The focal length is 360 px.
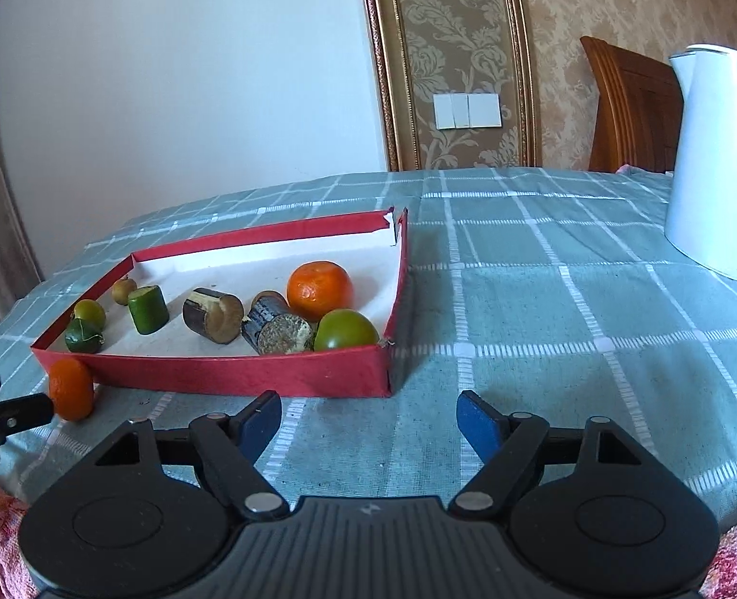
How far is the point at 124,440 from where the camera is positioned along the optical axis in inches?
2.79

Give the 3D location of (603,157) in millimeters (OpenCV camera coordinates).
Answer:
(671, -414, 807)

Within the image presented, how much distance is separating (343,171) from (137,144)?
590mm

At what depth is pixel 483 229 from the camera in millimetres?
348

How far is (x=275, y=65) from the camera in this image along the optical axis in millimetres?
734

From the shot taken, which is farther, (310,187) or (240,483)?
(310,187)

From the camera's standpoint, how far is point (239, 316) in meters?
0.238

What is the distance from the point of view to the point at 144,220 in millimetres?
656

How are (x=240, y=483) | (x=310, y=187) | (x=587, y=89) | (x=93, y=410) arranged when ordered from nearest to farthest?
(x=240, y=483)
(x=93, y=410)
(x=310, y=187)
(x=587, y=89)

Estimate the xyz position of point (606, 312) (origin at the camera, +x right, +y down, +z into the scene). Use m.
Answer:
(0.164, 0.008, 0.209)

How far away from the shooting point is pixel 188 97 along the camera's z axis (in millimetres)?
738

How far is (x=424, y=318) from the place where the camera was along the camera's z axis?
0.765 feet

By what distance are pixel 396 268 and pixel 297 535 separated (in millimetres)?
253

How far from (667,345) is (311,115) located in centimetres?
87.4

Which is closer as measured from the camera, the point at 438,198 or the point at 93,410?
the point at 93,410

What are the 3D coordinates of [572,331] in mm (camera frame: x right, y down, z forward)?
(128, 19, 199)

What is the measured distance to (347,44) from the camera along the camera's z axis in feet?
2.390

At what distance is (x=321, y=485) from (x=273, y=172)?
87.0cm

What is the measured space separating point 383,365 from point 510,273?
0.154 meters

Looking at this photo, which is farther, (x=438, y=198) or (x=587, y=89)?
(x=587, y=89)

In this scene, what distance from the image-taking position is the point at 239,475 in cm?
6.2

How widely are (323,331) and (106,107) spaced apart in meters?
1.039

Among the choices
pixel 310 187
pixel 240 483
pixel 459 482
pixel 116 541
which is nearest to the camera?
pixel 116 541
